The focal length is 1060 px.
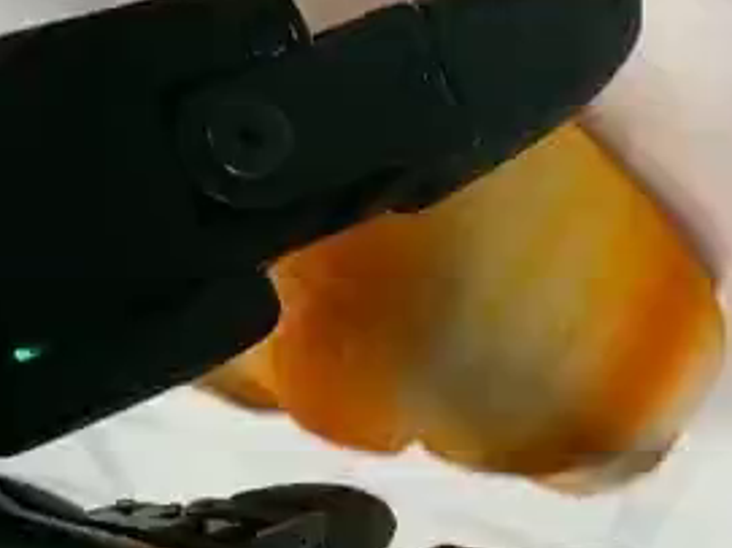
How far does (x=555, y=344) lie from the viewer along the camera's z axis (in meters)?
0.152

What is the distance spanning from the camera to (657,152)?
16.0 cm

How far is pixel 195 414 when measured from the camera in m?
0.297

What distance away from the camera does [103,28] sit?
79mm

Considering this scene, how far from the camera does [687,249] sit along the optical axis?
0.555 ft

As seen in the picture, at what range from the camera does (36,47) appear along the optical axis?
0.251 ft

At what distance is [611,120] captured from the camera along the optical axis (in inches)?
6.25
